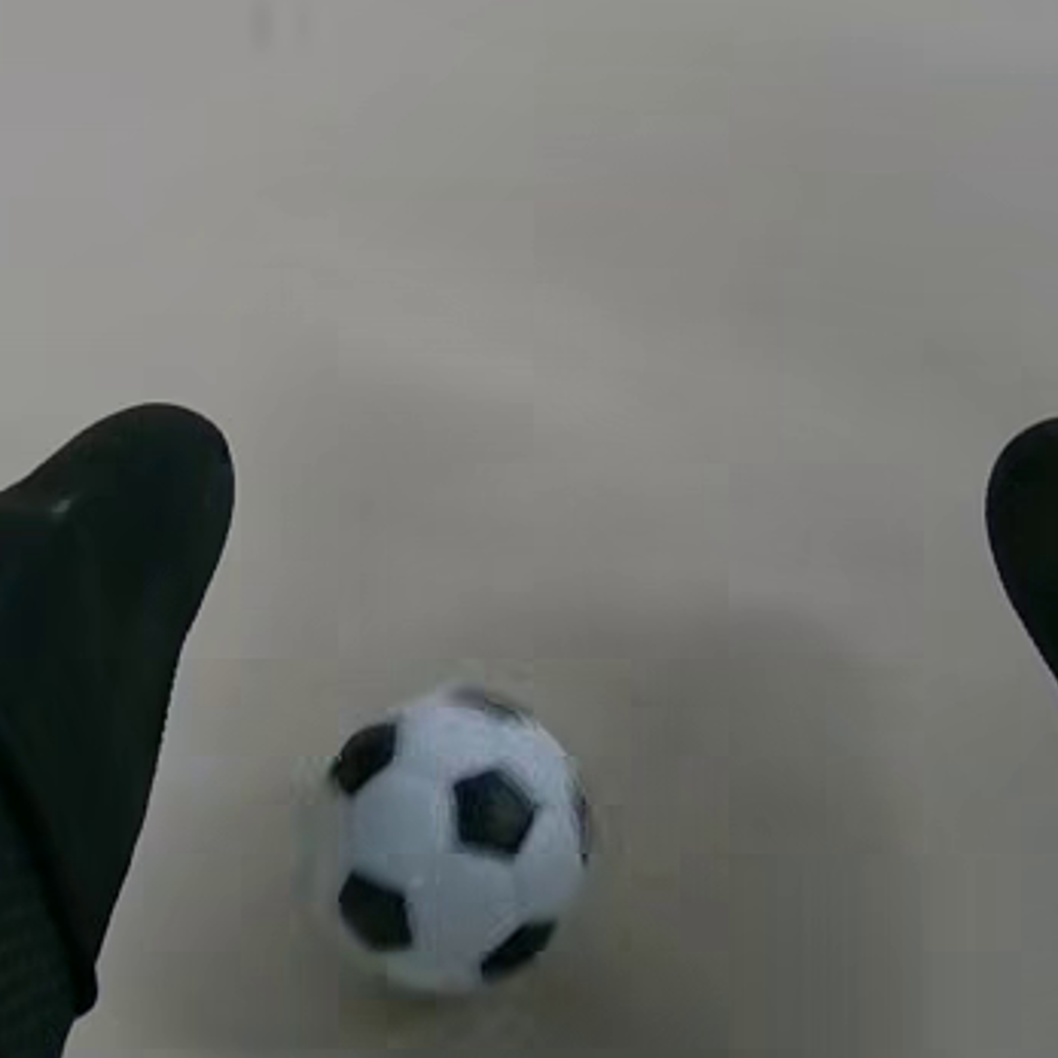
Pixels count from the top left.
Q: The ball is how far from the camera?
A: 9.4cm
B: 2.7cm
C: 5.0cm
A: A
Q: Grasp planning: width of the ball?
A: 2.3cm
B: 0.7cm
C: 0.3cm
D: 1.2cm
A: A
